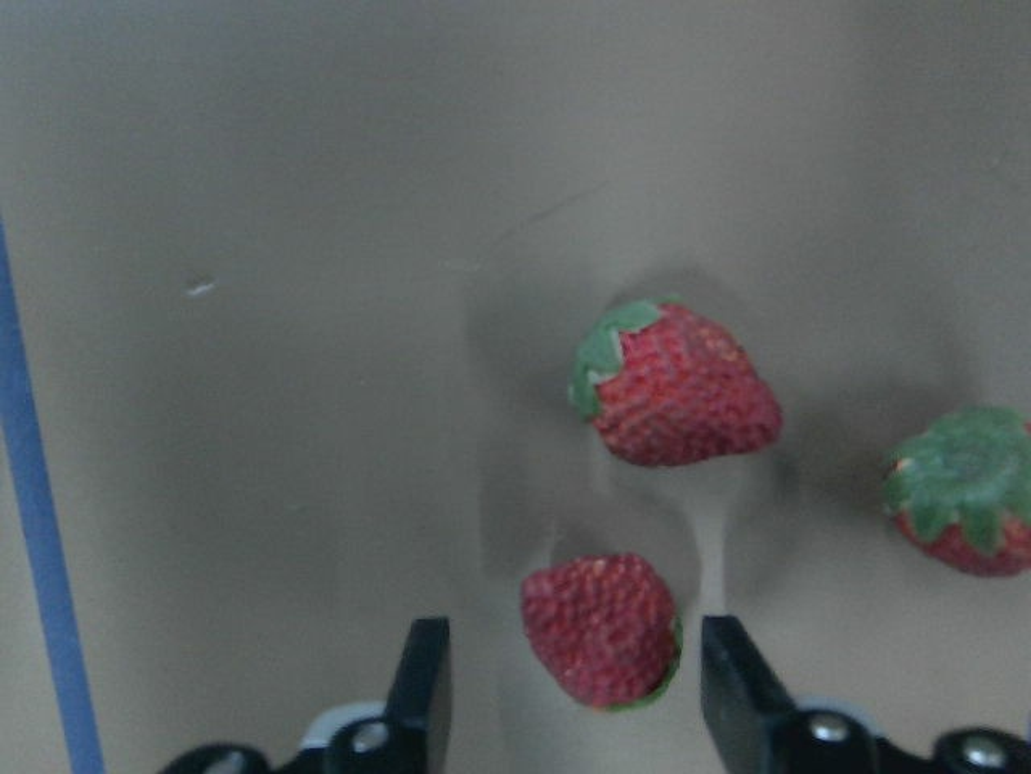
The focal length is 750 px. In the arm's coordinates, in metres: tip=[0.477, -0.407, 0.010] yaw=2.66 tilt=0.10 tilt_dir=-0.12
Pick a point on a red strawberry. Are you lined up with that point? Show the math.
Red strawberry: at (600, 613)
Going straight down, the gripper lands at: (574, 659)
Error right in the picture ≈ 0.005 m
Error up in the picture ≈ 0.014 m
Picture right, in the arm's axes = (cos(yaw), sin(yaw)) = (cos(2.66), sin(2.66)) = (-0.886, 0.463)
Picture up, in the arm's axes = (-sin(yaw), cos(yaw)) = (-0.463, -0.886)
Move = error right × picture right + error up × picture up = 0.005 × (-0.886, 0.463) + 0.014 × (-0.463, -0.886) = (-0.011, -0.010) m
Target = tip + move = (0.477, -0.407) + (-0.011, -0.010) = (0.466, -0.417) m
Distance to move = √((-0.011)² + (-0.010)²) = 0.015 m
Lined up (within 0.02 m)? 0.015 < 0.02, so yes
